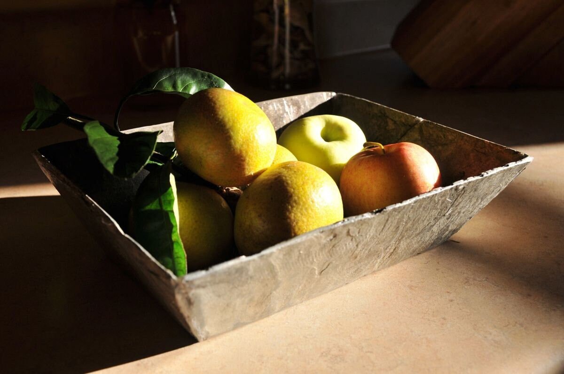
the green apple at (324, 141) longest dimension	6.9 cm
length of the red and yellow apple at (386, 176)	7.5 cm
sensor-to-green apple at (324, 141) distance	73.2 cm
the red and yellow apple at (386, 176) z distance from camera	64.9 cm
